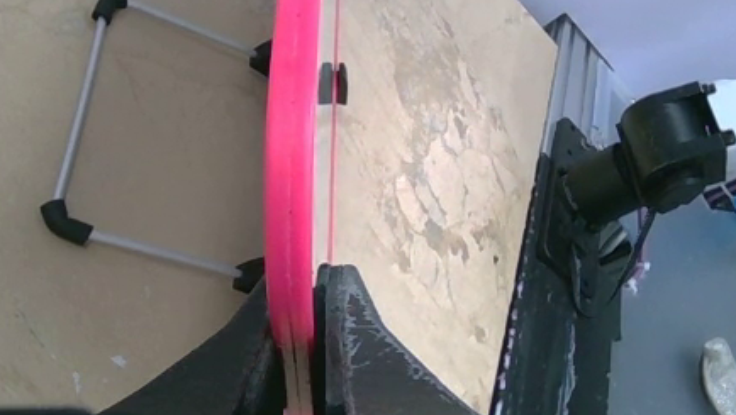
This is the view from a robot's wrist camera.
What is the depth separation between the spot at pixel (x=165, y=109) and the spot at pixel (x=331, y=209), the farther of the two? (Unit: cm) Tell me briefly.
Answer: About 6.3cm further away.
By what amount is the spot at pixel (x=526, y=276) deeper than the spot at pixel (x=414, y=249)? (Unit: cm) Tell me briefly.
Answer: Approximately 7.7cm.
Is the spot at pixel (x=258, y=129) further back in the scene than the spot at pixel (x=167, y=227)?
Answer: Yes
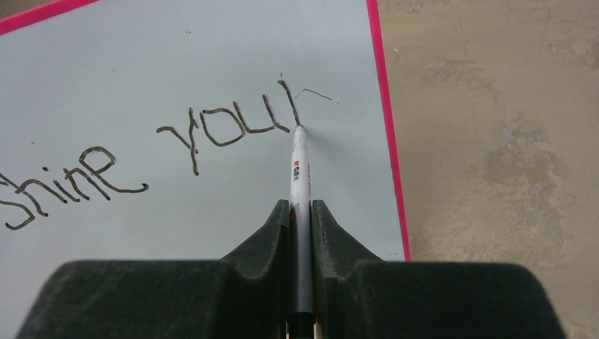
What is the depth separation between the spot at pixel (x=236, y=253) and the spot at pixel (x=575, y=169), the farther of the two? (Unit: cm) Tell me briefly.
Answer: About 25.6cm further away.
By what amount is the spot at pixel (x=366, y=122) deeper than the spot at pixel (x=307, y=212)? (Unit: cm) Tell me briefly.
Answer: Approximately 7.6cm.
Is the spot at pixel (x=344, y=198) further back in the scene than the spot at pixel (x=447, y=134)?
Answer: No
